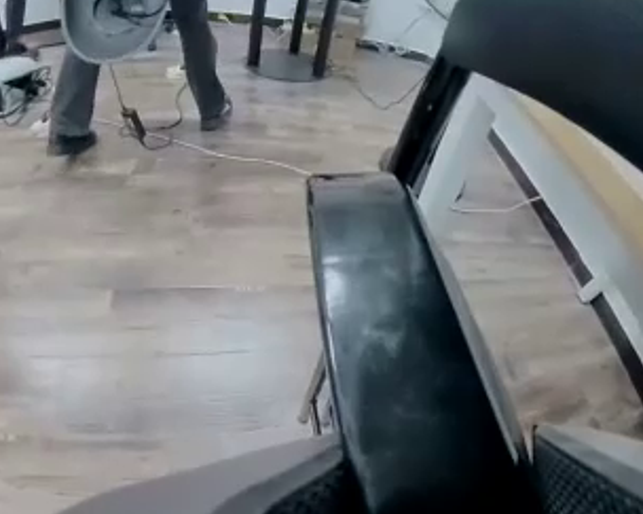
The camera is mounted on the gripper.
Q1. How far apart, point to point, are point (292, 138) and point (172, 134) in cm? A rough figure will do. Say it as you would aloud.
A1. fifty-four centimetres

Q2. Which one is less deep in the scene, point (292, 138) or point (586, 144)?
A2. point (586, 144)

Q3. How far is point (195, 121) from where the picture was taken in cm? A rough figure will do. Say it as you would aloud.
A3. one hundred fifty-six centimetres

Q4. As seen in the photo, which lies farther from the camera: point (366, 64) or point (172, 134)?
A4. point (366, 64)

Q5. How far are point (366, 64) and point (244, 106) from each other in cm? A rough figure will do. Say it as you would aloud.
A5. one hundred twenty-seven centimetres

